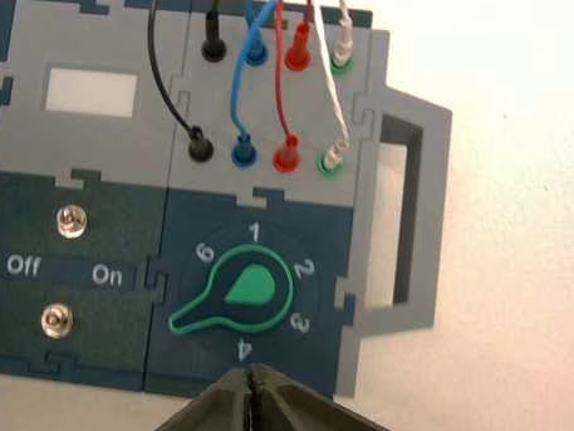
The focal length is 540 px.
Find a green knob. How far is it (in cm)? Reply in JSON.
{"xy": [243, 293], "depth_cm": 25.6}
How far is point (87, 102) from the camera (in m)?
0.29
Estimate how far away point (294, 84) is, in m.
0.28
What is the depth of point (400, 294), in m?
0.28
